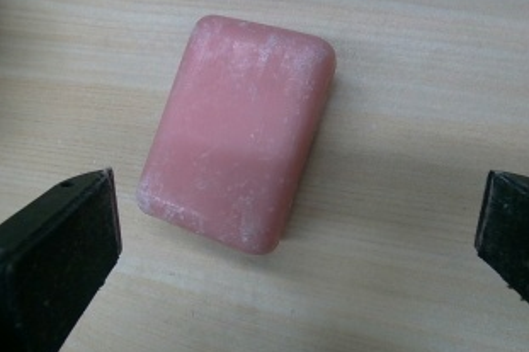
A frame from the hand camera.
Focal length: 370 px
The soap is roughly 52 mm across.
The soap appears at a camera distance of 122 mm.
